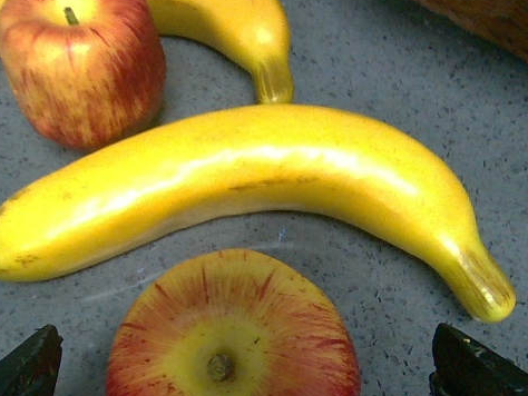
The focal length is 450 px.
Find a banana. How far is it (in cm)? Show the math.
Pixel: (340, 165)
Endpoints: (32, 182), (475, 219)
Size in pixels = √((475 - 32)² + (219 - 182)²) = 445 px
True size ≈ 15.8 cm
Distance from the camera = focal length × true size / size in pixels = 450 × 15.8 / 445 = 16.0 cm
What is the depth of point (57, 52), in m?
0.156
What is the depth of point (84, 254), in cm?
16.5
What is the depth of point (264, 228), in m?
0.185
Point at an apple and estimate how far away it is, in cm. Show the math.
Pixel: (234, 368)
Endpoints: (107, 374), (359, 374)
Size in pixels = 359 - 107 = 252 px
True size ≈ 6.1 cm
Distance from the camera = focal length × true size / size in pixels = 450 × 6.1 / 252 = 10.9 cm
